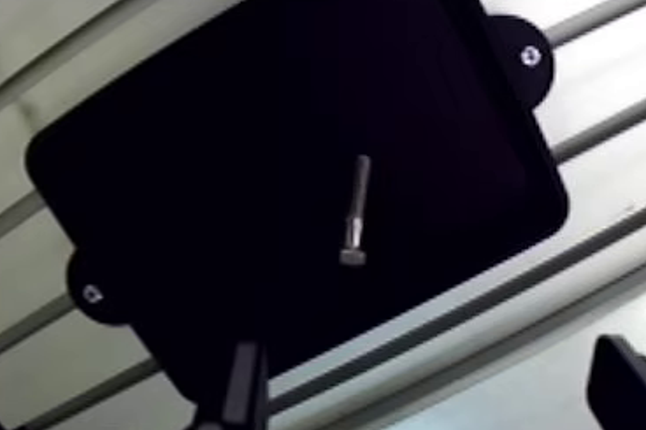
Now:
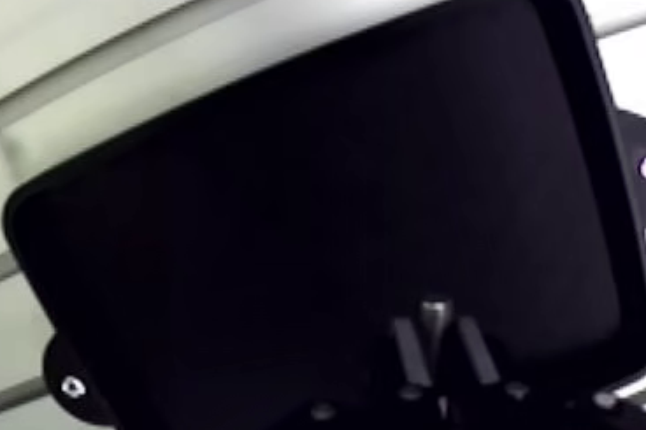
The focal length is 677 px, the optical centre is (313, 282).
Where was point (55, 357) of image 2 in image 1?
[76, 270]
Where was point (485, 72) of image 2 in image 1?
[377, 1]
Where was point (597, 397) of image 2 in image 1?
on the gripper
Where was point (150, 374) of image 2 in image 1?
[152, 271]
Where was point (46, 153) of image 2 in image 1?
[55, 108]
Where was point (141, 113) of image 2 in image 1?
[124, 69]
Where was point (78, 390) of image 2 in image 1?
[96, 296]
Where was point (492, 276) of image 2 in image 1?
[409, 158]
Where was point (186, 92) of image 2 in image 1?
[157, 48]
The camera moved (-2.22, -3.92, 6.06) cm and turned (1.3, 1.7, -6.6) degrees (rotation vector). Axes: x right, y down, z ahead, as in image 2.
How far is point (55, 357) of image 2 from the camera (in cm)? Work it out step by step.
Same point in image 1: (76, 270)
Lens distortion: too large to triangulate
Estimated depth ≈ 23.3 cm
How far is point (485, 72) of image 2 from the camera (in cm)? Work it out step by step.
Same point in image 1: (377, 1)
Lens distortion: too large to triangulate
Estimated depth ≈ 19.5 cm
